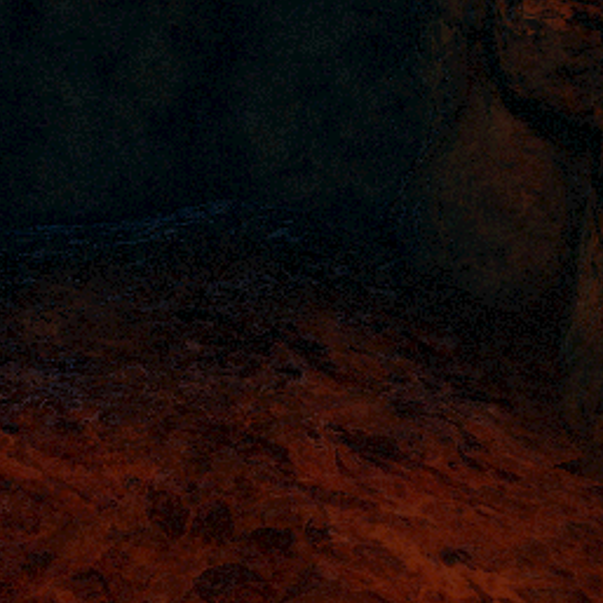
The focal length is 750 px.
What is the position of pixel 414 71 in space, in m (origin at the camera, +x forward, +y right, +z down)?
(5.28, 0.74, -1.61)

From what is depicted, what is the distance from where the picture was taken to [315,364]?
3.48 metres

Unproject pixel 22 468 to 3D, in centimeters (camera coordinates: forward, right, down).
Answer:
(246, -94, 55)

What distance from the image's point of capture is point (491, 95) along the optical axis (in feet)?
14.3

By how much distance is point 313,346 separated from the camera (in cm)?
363

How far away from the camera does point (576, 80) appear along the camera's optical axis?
13.2 feet

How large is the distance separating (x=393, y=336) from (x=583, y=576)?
158 cm

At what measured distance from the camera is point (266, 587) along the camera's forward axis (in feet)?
7.26

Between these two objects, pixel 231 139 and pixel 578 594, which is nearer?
pixel 578 594

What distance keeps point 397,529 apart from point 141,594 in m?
0.82

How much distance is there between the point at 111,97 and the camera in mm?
5300

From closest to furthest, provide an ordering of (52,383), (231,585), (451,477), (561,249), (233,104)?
(231,585), (451,477), (52,383), (561,249), (233,104)

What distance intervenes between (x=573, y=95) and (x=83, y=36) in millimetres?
3144

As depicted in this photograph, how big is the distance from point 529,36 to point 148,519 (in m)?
3.05

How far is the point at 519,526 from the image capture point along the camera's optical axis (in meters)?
2.62

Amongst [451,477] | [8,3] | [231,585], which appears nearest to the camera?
[231,585]

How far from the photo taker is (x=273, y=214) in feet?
17.7

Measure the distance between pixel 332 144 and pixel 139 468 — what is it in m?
3.72

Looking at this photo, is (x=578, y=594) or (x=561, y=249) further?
(x=561, y=249)

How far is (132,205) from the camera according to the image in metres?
5.38

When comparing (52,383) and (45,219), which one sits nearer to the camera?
(52,383)

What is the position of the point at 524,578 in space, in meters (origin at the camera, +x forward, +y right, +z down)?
(2.37, 0.57, 0.73)

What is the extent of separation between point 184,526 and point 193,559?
14cm
